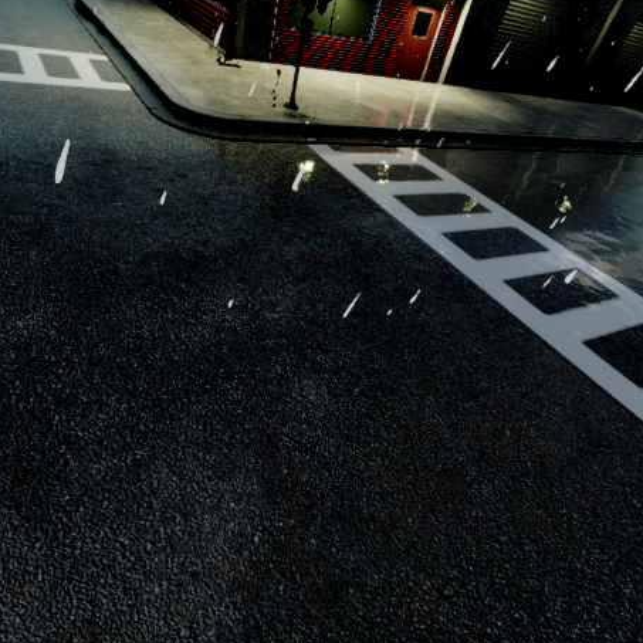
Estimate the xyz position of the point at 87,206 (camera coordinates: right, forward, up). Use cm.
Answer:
(-303, 588, 147)

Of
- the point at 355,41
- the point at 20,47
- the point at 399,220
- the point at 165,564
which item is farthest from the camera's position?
the point at 355,41

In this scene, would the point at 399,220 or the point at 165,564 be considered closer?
the point at 165,564

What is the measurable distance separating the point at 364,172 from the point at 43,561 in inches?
326

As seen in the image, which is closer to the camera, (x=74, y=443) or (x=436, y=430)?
(x=74, y=443)

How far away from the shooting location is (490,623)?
2877 mm

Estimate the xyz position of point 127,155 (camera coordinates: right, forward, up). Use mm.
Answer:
(-3131, 7385, 2641)

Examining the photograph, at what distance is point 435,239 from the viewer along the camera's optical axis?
743 centimetres

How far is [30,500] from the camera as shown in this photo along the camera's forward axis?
2.83m

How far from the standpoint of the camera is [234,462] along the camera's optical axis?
3400 millimetres

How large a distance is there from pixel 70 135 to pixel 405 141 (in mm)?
7281

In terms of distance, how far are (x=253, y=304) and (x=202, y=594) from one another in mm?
3019

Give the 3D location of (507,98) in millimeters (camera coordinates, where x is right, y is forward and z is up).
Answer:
(7089, 18364, 8469)

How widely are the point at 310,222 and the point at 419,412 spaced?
3707mm

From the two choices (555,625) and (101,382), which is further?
(101,382)

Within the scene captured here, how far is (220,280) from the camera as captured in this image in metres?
5.25

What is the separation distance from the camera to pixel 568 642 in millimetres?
2899

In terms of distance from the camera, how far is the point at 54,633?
7.55ft

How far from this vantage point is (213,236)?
5988 millimetres

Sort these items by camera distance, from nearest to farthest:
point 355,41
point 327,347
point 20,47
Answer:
1. point 327,347
2. point 20,47
3. point 355,41

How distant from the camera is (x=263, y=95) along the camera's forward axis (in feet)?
36.1

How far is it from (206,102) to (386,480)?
28.9 feet

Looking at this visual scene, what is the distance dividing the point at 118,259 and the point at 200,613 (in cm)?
389
